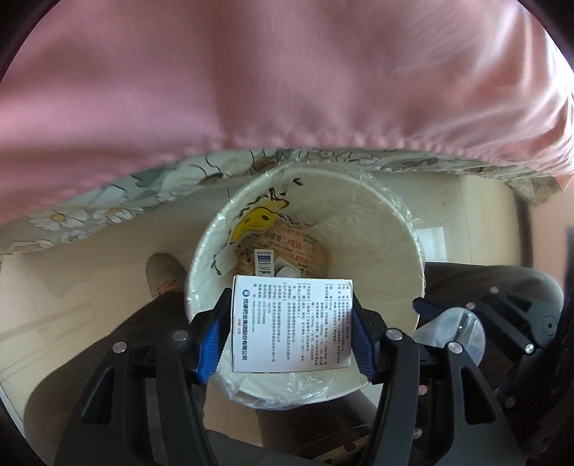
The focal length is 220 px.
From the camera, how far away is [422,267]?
0.691 ft

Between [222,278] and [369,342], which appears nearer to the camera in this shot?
[369,342]

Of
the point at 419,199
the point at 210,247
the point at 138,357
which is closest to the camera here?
the point at 138,357

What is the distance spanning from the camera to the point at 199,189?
0.189m

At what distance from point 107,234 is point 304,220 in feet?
1.495

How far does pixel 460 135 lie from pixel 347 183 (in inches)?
4.86

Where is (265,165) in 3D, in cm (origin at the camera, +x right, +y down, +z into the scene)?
(-2.2, -6.6, 19.4)

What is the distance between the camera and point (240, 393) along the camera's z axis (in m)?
0.161

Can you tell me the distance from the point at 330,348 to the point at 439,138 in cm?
12.4

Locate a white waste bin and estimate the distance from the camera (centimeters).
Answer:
[380, 229], 24.4 centimeters

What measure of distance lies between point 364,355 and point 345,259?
28.8cm

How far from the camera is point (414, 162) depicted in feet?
0.646

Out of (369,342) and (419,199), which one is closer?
(369,342)

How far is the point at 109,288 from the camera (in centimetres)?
38.3

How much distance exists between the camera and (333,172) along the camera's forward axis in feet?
0.642

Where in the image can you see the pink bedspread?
[251, 71]

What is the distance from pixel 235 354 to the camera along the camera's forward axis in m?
0.079

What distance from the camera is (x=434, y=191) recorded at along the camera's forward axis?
1.949 feet

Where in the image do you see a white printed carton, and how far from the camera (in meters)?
[291,324], 0.087 meters

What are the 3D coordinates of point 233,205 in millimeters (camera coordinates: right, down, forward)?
(-48, -28, 183)

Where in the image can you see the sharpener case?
[453, 335]
